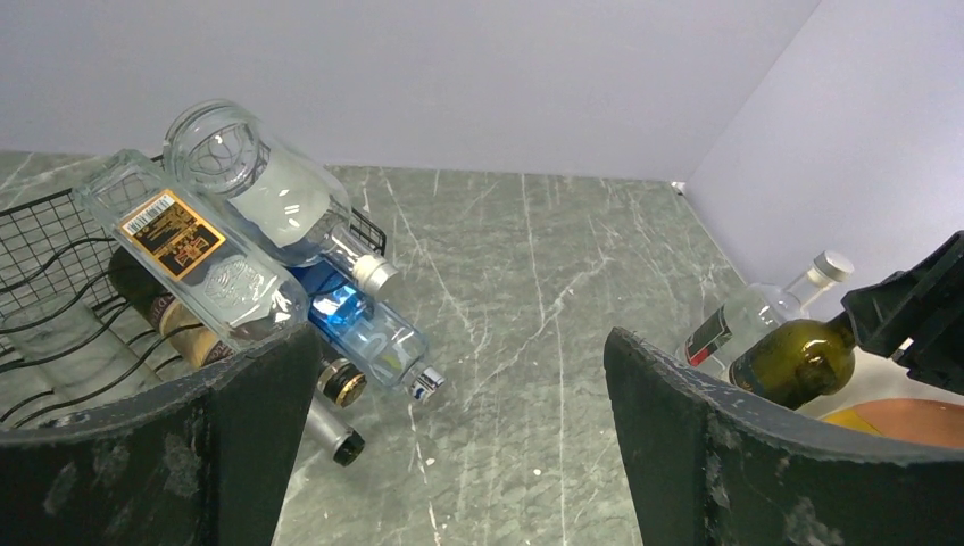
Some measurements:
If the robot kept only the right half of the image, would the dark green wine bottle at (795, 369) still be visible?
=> Yes
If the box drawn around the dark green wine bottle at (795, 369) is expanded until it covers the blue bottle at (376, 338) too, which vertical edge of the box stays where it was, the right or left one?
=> Right
